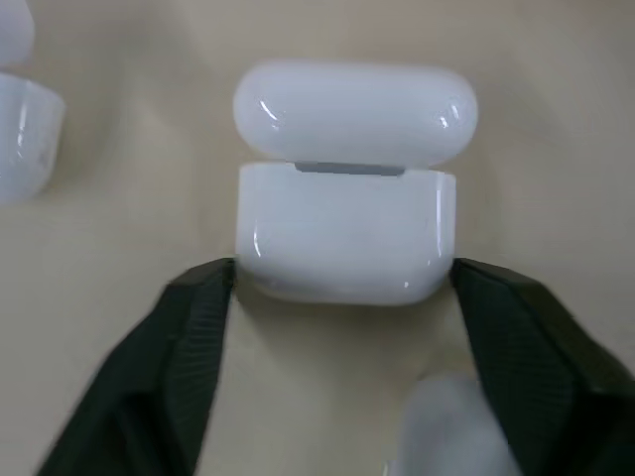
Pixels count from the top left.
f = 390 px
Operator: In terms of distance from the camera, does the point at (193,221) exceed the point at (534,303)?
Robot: yes
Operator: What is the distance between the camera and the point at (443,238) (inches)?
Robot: 3.5 in
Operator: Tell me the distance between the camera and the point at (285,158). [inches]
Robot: 3.1 in
